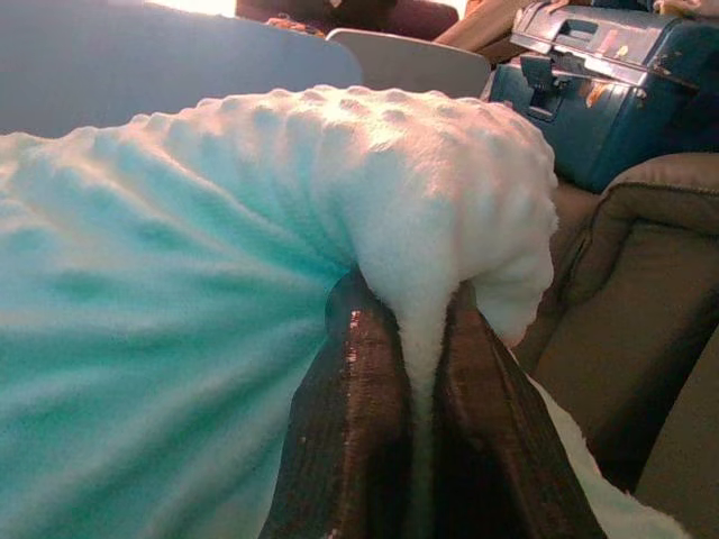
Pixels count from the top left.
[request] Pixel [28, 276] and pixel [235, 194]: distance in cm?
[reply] Close to 4.8 cm.
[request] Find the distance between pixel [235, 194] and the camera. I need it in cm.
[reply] Roughly 11.5 cm.
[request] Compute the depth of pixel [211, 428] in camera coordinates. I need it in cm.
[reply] Maybe 8.5 cm.
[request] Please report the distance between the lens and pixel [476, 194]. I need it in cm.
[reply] It's roughly 8.8 cm from the lens.
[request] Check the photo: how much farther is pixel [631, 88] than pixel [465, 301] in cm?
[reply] Depth difference is 62.4 cm.
